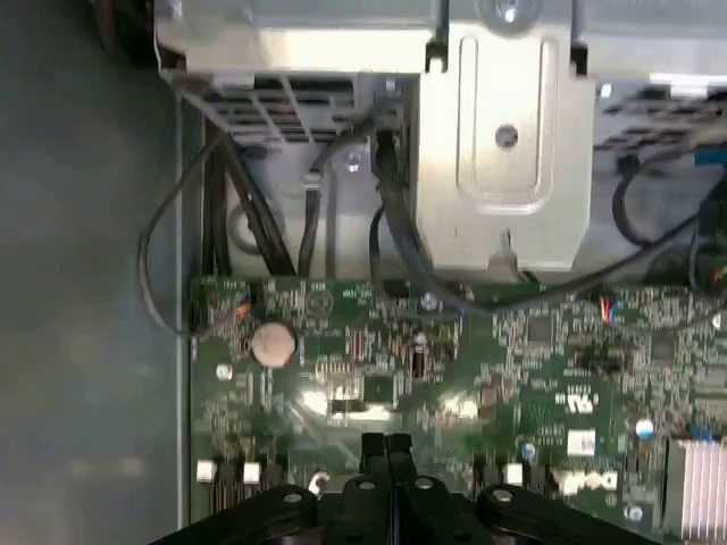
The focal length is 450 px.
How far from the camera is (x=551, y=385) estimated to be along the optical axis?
0.686ft

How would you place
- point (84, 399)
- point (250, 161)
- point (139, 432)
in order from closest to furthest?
point (84, 399) → point (139, 432) → point (250, 161)

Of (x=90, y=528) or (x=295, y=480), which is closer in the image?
(x=90, y=528)

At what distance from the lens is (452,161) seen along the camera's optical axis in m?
0.12

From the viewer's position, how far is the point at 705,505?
0.672 ft

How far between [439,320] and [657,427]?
4.55 inches

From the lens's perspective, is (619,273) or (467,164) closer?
(467,164)

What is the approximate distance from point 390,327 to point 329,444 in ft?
0.20

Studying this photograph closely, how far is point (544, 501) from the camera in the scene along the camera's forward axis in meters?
0.10

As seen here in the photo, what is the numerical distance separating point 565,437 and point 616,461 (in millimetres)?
27

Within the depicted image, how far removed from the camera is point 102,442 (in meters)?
0.14

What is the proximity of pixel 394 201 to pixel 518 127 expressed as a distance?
39 millimetres

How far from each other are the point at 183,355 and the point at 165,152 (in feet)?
0.29

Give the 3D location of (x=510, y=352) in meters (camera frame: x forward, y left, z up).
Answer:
(0.208, -0.069, -0.035)

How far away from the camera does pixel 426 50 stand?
125 millimetres

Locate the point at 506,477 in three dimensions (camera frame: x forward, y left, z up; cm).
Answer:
(19.5, -6.3, -8.7)

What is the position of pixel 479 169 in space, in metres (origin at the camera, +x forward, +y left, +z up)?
(0.123, -0.033, 0.030)

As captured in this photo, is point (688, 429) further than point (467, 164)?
Yes

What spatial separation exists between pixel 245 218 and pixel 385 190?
0.344 feet

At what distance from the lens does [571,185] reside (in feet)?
0.41

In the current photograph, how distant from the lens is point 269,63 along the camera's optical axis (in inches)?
4.91

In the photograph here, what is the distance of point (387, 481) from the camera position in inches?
4.56

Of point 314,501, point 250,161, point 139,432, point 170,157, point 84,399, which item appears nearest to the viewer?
point 314,501
